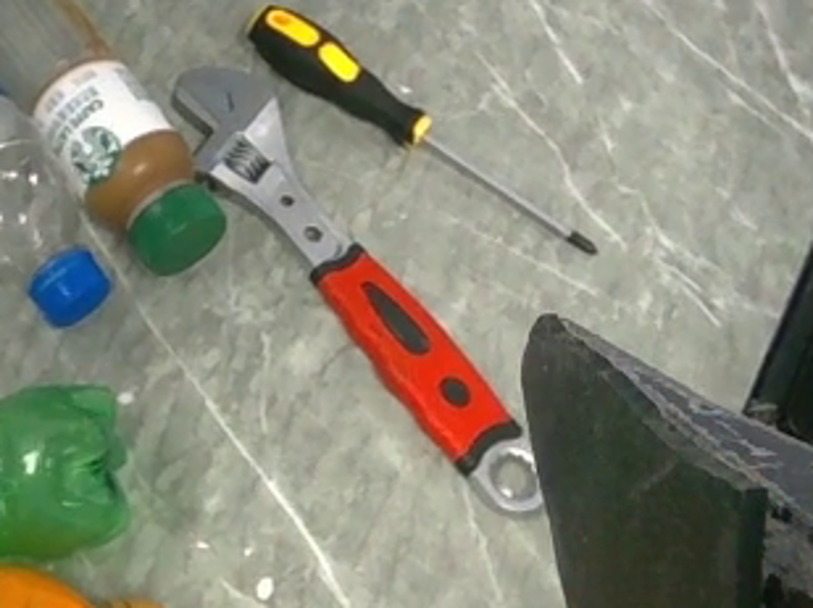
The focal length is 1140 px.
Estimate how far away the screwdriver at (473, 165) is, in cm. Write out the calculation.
Real size: about 19.8 cm
Edge pixels: (254, 19), (595, 247)
Size in pixels = sqrt((595 - 254)^2 + (247 - 19)^2) = 410 px
Depth = focal length * real size / size in pixels = 1140 * 19.8 / 410 = 55.1 cm
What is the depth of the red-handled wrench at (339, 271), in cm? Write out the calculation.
Real size: about 25.1 cm
Edge pixels: (195, 72), (517, 515)
Size in pixels = sqrt((517 - 195)^2 + (515 - 72)^2) = 548 px
Depth = focal length * real size / size in pixels = 1140 * 25.1 / 548 = 52.2 cm
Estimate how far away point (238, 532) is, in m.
0.444
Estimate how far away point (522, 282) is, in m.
0.526
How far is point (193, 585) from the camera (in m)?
0.429
